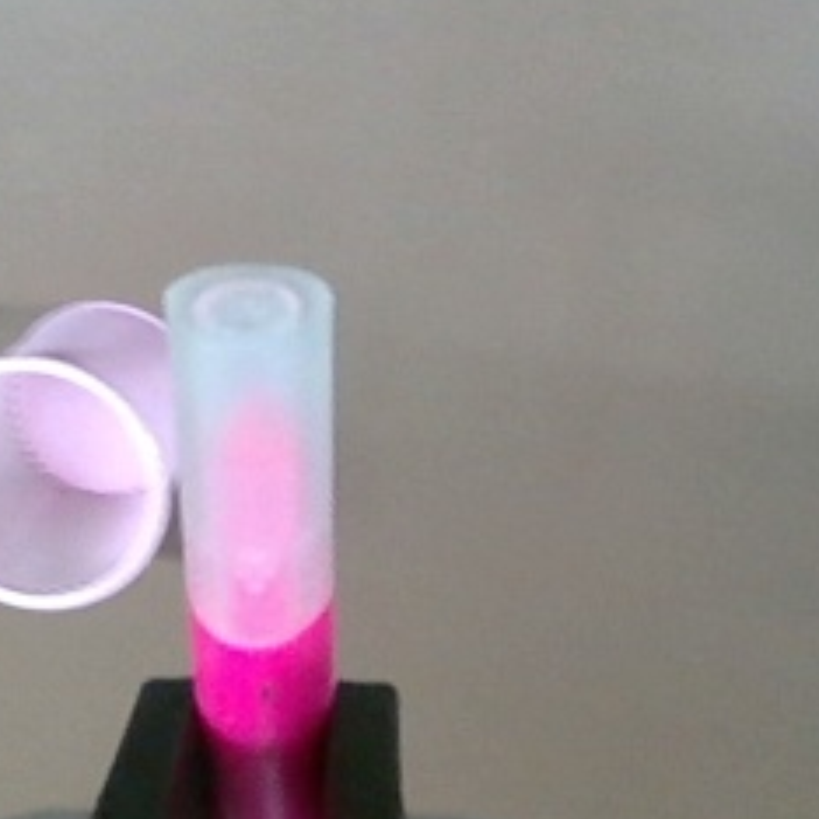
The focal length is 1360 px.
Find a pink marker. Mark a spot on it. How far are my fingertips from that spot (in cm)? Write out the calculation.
Where the fingertips would meet: at (263, 818), depth ≈ 16.4 cm
Pink marker: at (250, 327), depth ≈ 13.5 cm
Forward = object depth - fingertip depth = 13.5 - 16.4 = -2.9 cm
Right of the fingertips ≈ 0.1 cm
Down from the fingertips ≈ -6.0 cm
Straight-line distance = √(forward² + right² + down²) = √((-2.9)² + 0.1² + (-6.0)²) = 6.7 cm
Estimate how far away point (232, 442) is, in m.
0.139
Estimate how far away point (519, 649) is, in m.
0.561
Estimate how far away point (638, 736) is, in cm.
56.6
